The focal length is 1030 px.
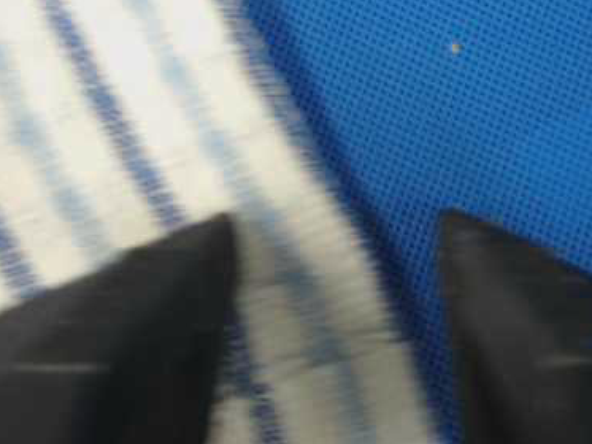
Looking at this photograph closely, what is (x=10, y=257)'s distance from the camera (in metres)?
0.169

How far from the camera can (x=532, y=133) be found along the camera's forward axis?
170mm

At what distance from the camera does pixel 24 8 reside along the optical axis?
173mm

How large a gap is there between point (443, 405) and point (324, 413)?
19 mm

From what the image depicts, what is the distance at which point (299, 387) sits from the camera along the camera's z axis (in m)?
0.164

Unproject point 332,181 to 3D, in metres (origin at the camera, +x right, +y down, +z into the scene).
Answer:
(0.006, -0.007, 0.170)

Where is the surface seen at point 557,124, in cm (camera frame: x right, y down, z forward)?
(4.4, -1.6, 17.0)

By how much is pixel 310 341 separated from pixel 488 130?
0.151ft

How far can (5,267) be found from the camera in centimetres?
17.0

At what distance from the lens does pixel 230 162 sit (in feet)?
0.554

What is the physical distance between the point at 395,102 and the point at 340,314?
0.037 metres

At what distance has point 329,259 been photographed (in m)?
0.167

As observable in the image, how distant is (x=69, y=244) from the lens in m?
0.168

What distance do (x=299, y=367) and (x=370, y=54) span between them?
0.054 meters

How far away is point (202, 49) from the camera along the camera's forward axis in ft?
0.566

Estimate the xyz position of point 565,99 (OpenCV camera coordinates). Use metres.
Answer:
(0.045, -0.021, 0.171)

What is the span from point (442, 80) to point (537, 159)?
0.069 feet
